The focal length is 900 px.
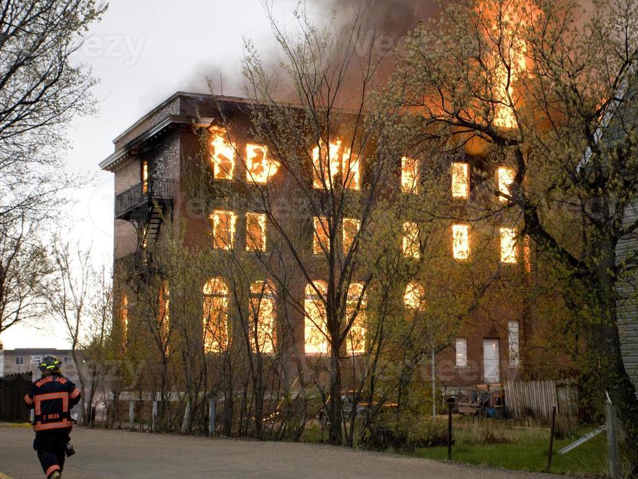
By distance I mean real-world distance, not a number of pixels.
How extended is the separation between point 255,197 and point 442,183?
4.98m

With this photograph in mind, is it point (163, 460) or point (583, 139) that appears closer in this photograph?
point (583, 139)

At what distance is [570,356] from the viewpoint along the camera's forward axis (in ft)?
56.8

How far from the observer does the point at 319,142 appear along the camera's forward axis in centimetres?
1959

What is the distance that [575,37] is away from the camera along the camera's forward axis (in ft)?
44.5

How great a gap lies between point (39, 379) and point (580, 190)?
832cm

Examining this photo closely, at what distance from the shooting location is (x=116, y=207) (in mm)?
40963

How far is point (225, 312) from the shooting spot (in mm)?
24495

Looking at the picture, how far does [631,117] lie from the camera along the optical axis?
1397 cm

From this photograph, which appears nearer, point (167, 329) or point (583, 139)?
point (583, 139)

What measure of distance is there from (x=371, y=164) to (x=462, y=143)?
13.1 feet

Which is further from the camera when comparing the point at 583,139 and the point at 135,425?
the point at 135,425

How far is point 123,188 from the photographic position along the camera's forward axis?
4267 cm

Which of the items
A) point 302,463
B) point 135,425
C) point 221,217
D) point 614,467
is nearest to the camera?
point 614,467

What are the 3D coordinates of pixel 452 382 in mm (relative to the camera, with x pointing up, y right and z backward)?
(-6176, 5799, -38775)

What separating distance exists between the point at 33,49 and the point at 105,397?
19.5 metres

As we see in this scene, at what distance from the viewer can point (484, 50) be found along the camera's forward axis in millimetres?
14405

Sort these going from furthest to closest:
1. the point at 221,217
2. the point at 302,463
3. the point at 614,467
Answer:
the point at 221,217 → the point at 302,463 → the point at 614,467

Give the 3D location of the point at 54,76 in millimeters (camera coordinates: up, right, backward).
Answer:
(2907, -4714, -16239)

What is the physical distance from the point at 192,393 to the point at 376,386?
333 inches

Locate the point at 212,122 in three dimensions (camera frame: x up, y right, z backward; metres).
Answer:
(3.67, -3.36, -28.44)

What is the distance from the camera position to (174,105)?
36.3 metres

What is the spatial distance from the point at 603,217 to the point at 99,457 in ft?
34.7
